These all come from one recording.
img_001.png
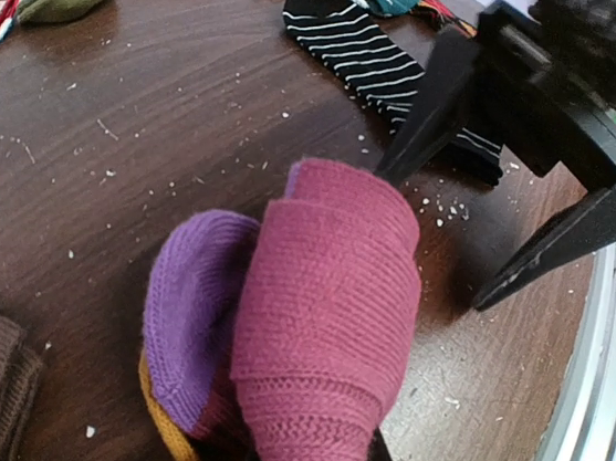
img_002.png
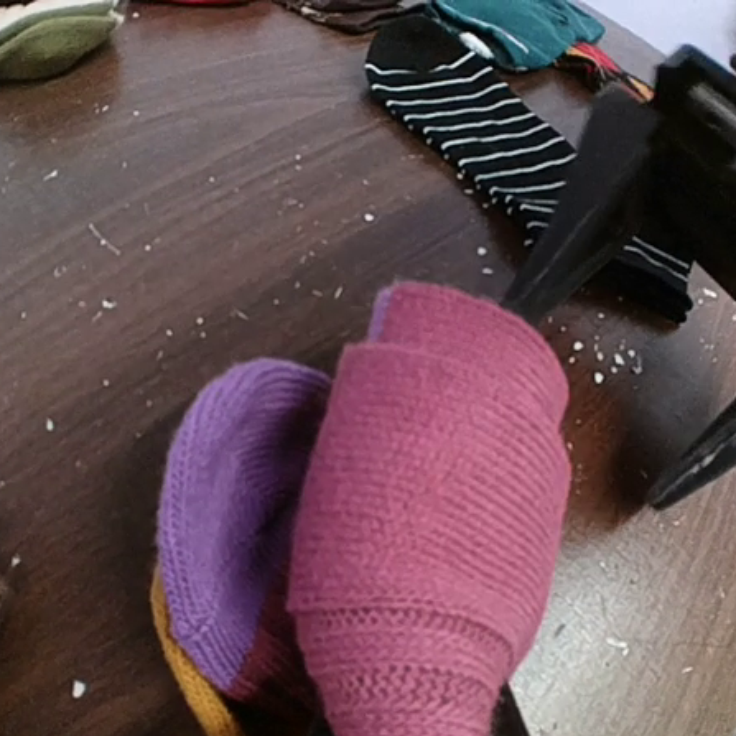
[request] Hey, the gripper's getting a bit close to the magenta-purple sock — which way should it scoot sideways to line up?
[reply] left
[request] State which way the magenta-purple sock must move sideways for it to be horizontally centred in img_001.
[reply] right
